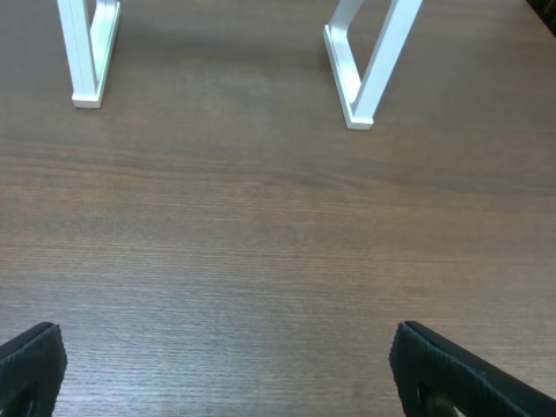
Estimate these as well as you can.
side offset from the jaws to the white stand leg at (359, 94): Right 12.7 cm.
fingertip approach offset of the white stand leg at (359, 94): 32.1 cm.
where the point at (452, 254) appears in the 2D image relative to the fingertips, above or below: Above.
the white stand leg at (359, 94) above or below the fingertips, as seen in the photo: Above.
